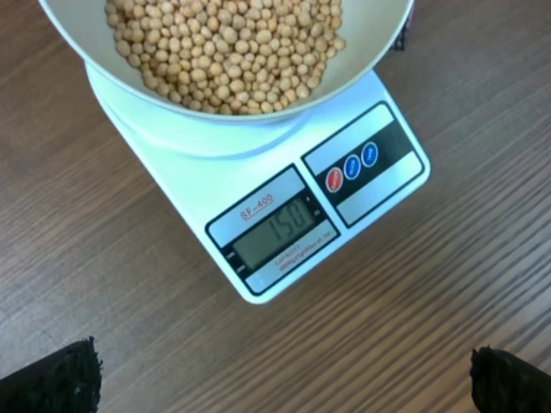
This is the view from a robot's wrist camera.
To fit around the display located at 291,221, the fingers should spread 2 cm.
